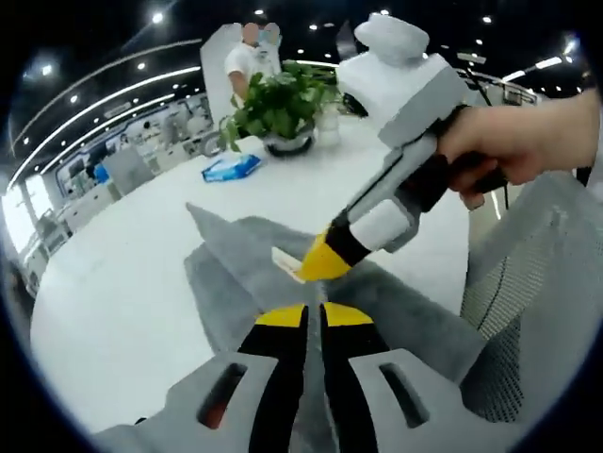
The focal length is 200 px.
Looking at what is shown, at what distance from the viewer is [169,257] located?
0.898 feet

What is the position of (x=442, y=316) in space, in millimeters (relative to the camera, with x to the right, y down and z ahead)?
(121, 87, 136)

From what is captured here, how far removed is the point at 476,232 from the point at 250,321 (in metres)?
0.339

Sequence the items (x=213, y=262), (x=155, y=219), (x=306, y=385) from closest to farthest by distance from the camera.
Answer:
1. (x=306, y=385)
2. (x=213, y=262)
3. (x=155, y=219)

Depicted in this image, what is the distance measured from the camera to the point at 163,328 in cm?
16.3

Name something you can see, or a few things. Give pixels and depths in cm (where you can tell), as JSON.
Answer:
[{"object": "potted plant", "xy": [278, 109], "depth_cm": 48.7}, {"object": "white table", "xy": [114, 293]}, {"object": "blue packet", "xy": [231, 168], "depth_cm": 51.1}, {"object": "grey towel", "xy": [236, 273]}]

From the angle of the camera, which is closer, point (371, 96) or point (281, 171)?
point (371, 96)

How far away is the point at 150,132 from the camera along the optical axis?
367.0cm

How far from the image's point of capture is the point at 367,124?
1.114 m

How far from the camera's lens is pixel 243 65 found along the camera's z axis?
1.097 m

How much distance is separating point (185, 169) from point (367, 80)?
908mm

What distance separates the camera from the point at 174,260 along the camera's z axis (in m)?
0.267

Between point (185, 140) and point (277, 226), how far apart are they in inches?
111.74

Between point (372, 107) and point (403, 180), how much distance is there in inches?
1.81

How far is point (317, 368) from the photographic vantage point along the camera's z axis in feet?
0.427

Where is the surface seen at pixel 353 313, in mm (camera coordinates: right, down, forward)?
(22, 47, 91)

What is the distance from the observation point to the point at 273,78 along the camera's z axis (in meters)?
0.465

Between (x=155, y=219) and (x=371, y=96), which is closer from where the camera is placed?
(x=371, y=96)
